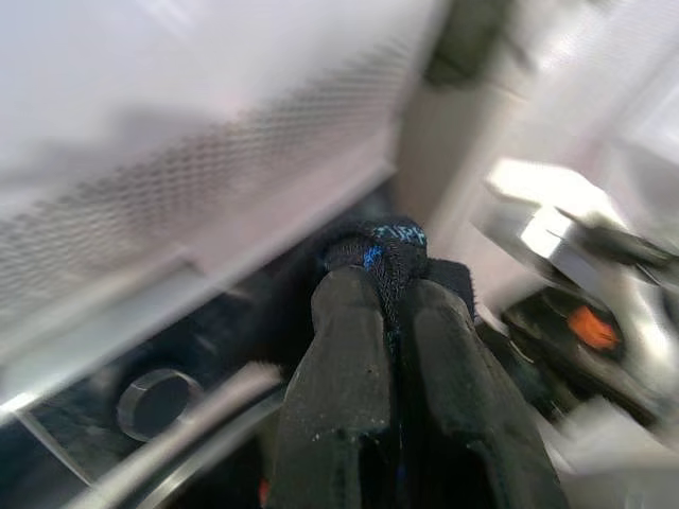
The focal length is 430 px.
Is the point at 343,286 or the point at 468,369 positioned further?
the point at 343,286

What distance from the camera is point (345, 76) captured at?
0.240 m

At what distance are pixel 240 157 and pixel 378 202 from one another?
0.173m

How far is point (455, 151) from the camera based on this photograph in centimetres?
43.3

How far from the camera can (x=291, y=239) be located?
0.330 m

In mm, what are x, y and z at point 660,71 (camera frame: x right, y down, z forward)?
(187, -107, 254)

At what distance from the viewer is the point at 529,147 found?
12.24 inches

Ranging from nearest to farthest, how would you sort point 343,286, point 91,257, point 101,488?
point 343,286 < point 91,257 < point 101,488

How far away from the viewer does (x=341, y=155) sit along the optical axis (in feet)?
1.027

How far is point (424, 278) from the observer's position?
96 mm

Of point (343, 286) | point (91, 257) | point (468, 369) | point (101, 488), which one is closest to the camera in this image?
point (468, 369)

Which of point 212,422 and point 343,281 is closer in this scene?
point 343,281

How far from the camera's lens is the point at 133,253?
8.82 inches

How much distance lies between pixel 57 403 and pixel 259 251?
0.147 meters

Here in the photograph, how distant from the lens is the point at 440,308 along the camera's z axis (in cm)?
7.6

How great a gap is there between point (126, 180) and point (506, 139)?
29.6 centimetres

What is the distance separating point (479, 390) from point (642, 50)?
0.287 metres

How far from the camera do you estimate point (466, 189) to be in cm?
44.3

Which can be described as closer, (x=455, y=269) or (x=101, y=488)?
(x=455, y=269)

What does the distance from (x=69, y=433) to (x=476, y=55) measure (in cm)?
40.0

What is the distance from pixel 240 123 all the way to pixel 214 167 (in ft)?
0.087

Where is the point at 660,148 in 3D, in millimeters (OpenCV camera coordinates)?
(185, -61, 250)

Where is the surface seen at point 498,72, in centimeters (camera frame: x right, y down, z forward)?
(13.0, -15.2, 36.1)
